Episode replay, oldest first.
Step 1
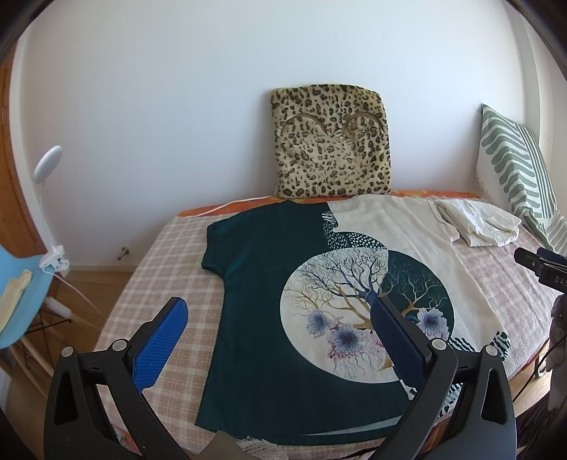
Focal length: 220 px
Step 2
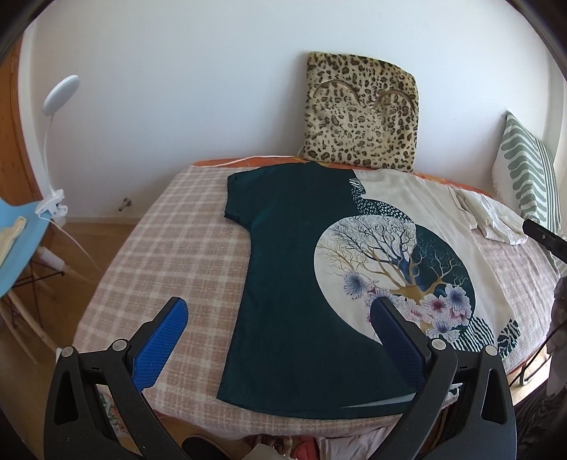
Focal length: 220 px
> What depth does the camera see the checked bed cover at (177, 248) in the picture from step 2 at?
33.1cm.
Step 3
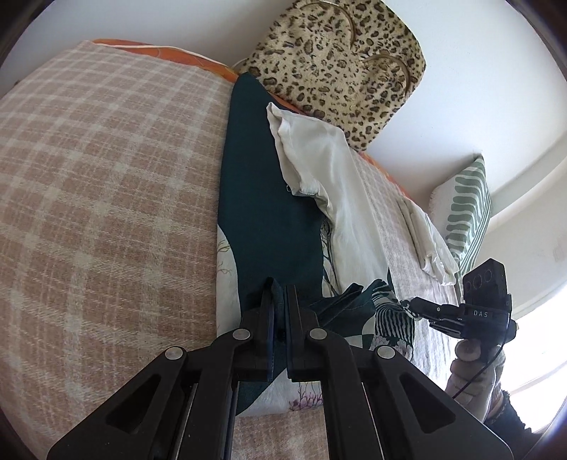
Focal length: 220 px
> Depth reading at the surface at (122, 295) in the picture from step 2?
25.2cm.
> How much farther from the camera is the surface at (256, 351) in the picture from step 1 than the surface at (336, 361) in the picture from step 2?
6.5cm.
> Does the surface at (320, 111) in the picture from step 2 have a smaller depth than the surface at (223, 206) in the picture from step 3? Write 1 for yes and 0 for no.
0
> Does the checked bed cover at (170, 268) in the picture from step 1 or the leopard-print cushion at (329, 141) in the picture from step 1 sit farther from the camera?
The leopard-print cushion.
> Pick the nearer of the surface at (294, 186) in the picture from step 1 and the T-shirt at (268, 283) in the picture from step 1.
The T-shirt at (268, 283) in the picture from step 1.
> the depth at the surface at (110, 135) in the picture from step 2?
65.2cm.
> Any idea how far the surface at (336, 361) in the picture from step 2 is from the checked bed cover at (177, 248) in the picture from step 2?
28.8cm.
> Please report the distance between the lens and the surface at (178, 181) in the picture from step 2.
52.5cm.
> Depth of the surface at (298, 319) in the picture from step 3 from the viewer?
9.1cm.
